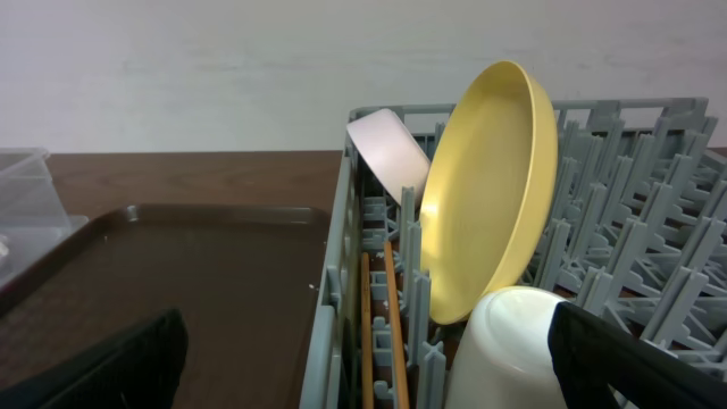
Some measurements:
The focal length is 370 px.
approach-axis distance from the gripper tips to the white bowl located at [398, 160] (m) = 0.260
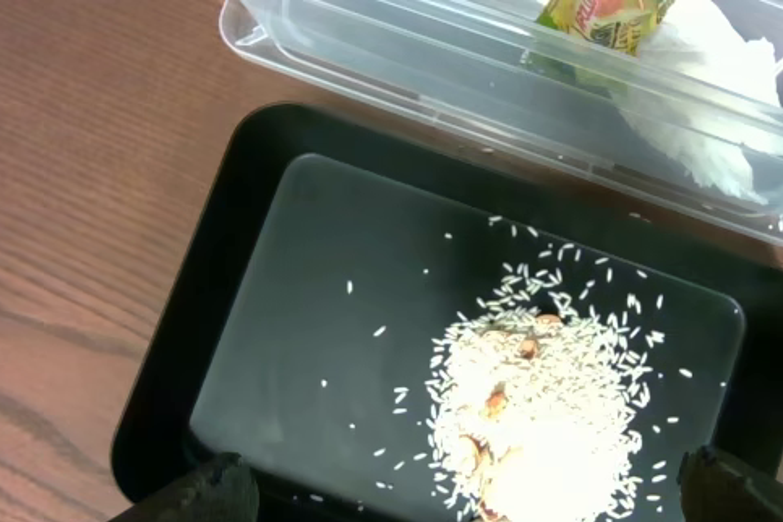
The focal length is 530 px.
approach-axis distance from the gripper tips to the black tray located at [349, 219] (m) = 0.185
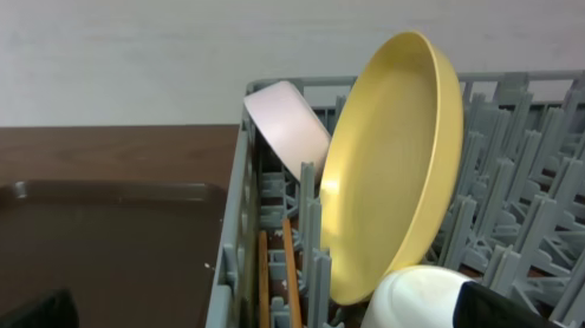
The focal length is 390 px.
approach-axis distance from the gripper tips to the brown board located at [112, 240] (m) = 0.247
